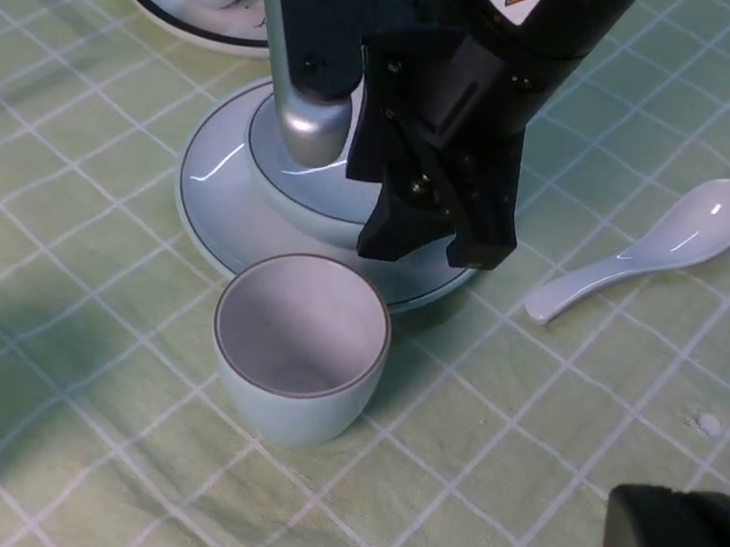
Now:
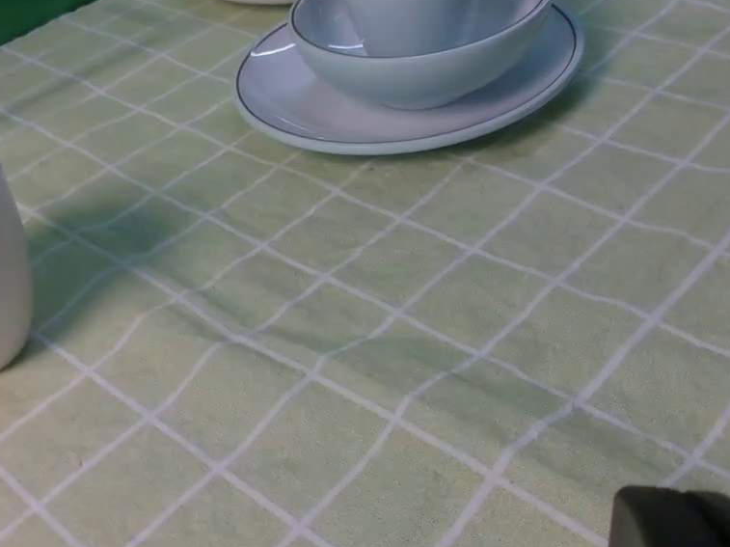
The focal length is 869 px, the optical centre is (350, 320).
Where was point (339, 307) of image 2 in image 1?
[265, 482]
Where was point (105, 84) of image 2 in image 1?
[35, 118]
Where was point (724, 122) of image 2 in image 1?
[609, 321]
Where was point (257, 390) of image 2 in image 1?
out of view
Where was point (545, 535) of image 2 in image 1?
out of view
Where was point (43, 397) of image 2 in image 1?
out of view
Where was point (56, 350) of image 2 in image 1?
out of view
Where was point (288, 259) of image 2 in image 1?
[221, 413]
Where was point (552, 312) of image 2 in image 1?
[443, 522]
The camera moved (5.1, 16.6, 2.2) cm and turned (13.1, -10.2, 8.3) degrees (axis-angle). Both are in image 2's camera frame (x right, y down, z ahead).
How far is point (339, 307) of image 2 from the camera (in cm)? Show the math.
Same point in image 1: (265, 482)
Lens distortion: small
Corrected for the turn = (265, 482) rotated by (-13.1, 10.2, -8.3) degrees = (461, 701)
Disparity in y = 701 - 307 = 394 px
Pixels from centre = 701 - 320 = 381 px
Depth = (focal length * move down - pixels from centre * move ahead) / disparity = (869 * 16.6 - 381 * 2.2) / 394 = (14425.4 - 838.2) / 394 = 13587.2 / 394 = 34.5 cm
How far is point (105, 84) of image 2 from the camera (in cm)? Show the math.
Same point in image 1: (35, 118)
Lens distortion: small
Corrected for the turn = (35, 118) rotated by (-13.1, 10.2, -8.3) degrees = (196, 358)
Disparity in y = 358 - 84 = 274 px
Pixels from centre = 358 - 320 = 38 px
Depth = (focal length * move down - pixels from centre * move ahead) / disparity = (869 * 16.6 - 38 * 2.2) / 274 = (14425.4 - 83.6) / 274 = 14341.8 / 274 = 52.3 cm
